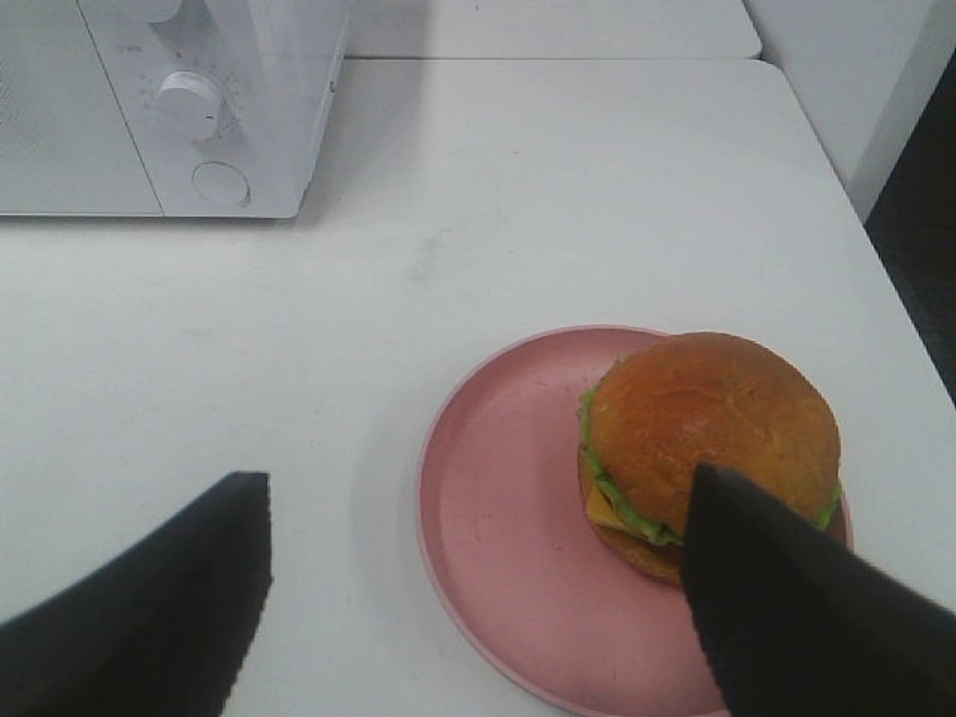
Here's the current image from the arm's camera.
(1) Across and up/down, how far is the microwave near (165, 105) from where the TCP is pointing in inches?
Solution: left by 6.8 inches and up by 1.5 inches
(2) Could you say whether the burger or the pink plate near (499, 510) is closer to the end effector tips?
Solution: the burger
(3) How much reach is still needed along the approach axis to get level with the microwave in inches?
Solution: ~13.9 inches
